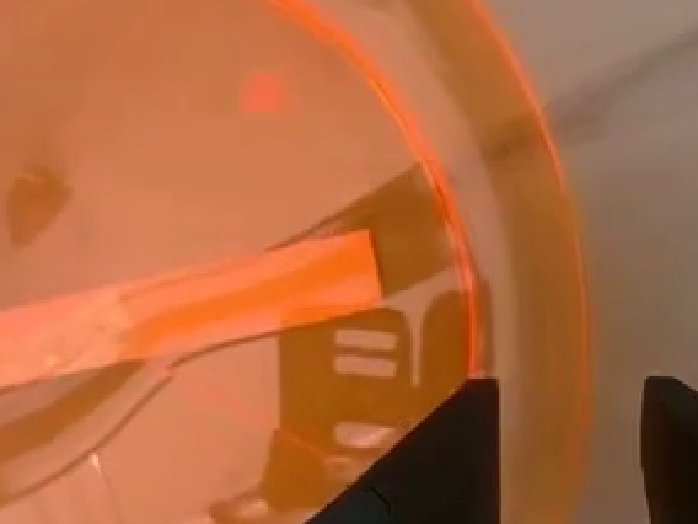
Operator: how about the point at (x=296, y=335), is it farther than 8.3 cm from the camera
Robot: yes
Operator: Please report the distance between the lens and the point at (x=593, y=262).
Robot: About 12.2 cm from the camera.
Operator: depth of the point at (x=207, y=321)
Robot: Roughly 13.7 cm from the viewpoint.
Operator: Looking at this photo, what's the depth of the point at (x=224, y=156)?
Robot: 13.5 cm, roughly.
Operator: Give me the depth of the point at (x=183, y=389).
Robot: It's roughly 13.8 cm from the lens.
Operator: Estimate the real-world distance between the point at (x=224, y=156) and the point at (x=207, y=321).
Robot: Roughly 2.7 cm in a straight line.
